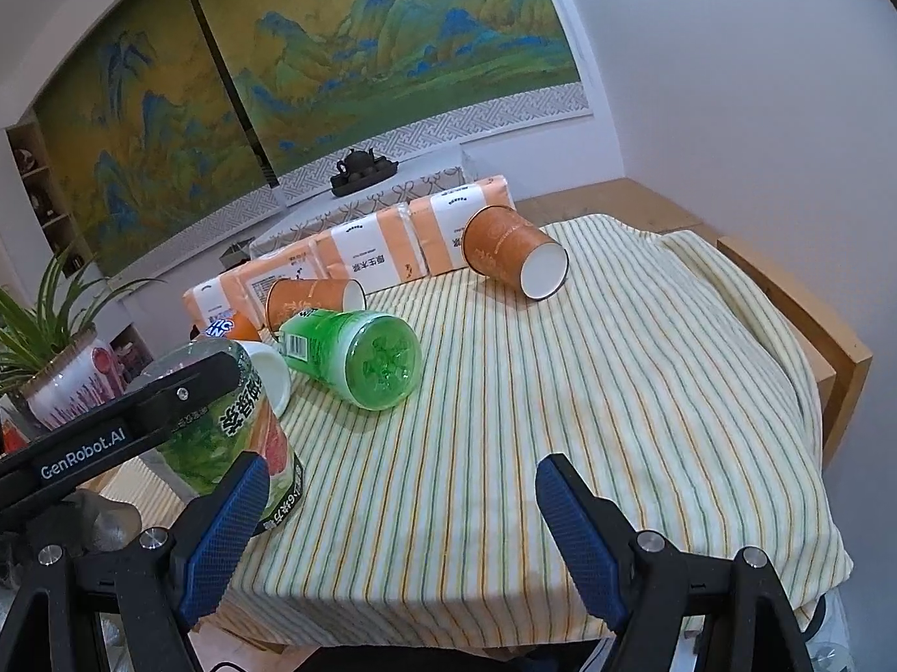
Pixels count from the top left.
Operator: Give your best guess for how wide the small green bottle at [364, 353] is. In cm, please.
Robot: 5.9
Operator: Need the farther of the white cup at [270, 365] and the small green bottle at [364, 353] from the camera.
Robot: white cup
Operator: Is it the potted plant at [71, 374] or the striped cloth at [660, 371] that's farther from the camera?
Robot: potted plant
